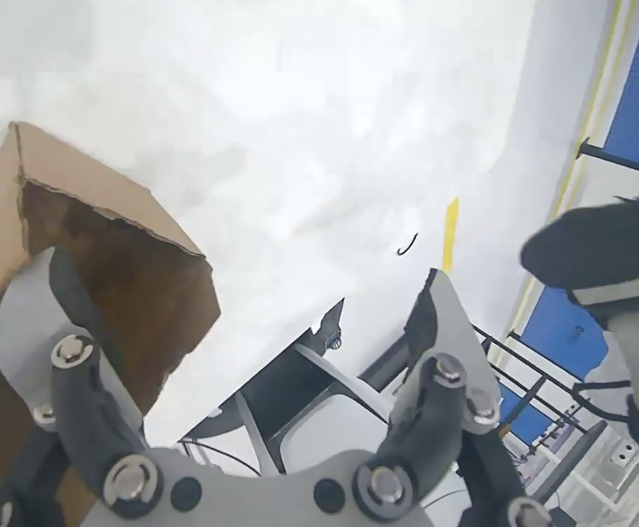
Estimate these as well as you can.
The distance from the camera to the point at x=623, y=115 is 2.611 m.
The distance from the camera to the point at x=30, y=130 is 0.133 m.
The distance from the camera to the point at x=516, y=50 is 0.413 m.
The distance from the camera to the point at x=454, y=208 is 1.981 m.
